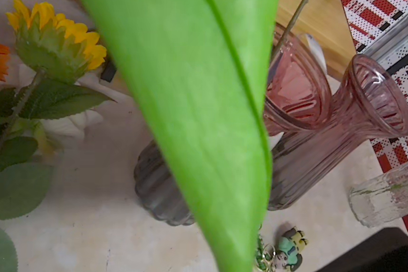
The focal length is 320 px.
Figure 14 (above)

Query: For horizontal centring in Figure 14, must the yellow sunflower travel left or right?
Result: right
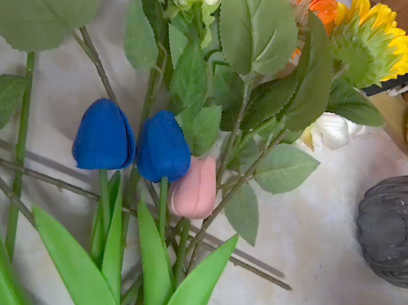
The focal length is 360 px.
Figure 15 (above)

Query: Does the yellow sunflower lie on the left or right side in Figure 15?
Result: right
